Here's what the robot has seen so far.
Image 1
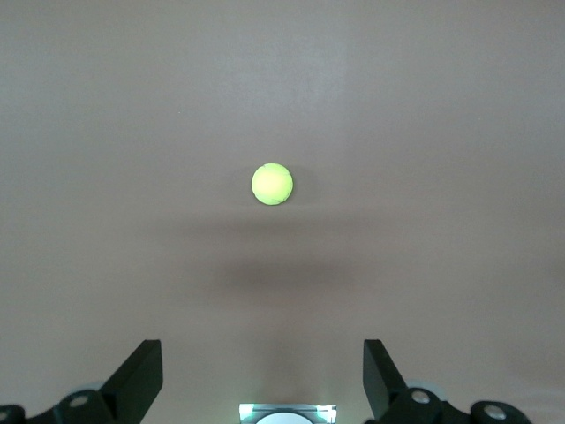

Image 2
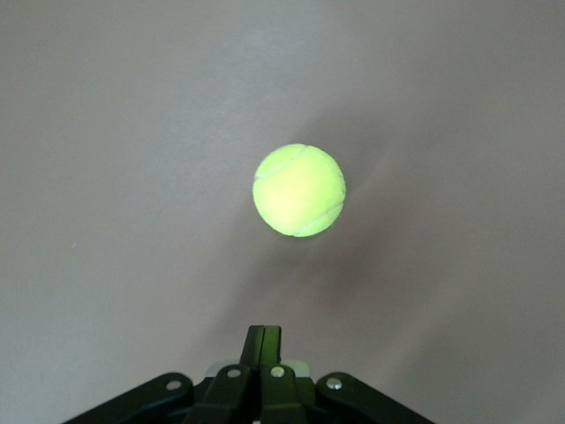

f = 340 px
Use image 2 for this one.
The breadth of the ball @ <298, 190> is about 63 millimeters.
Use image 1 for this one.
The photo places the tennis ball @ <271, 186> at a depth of 529 millimeters.
